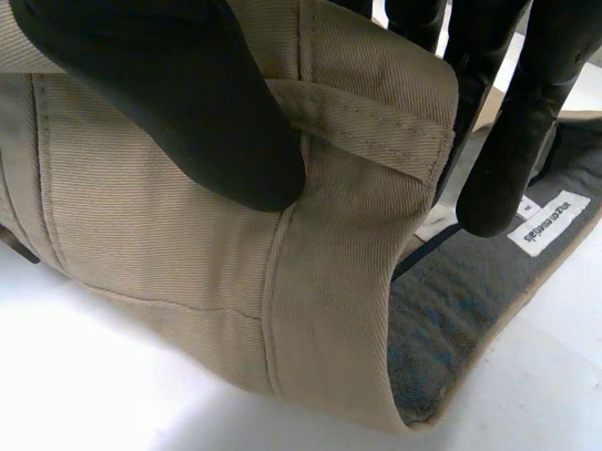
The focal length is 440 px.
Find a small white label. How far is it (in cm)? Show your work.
Location: (550, 222)
Edge pixels: (541, 210), (562, 231)
Span in pixels = sqrt((562 - 541)**2 + (231 - 210)**2) = 30 px
True span ~ 1.6 cm
Distance from the camera = focal length * true span / span in pixels = 440 * 1.6 / 30 = 23.5 cm
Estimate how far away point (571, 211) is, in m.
0.246
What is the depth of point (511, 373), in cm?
16.4
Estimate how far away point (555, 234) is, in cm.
23.0
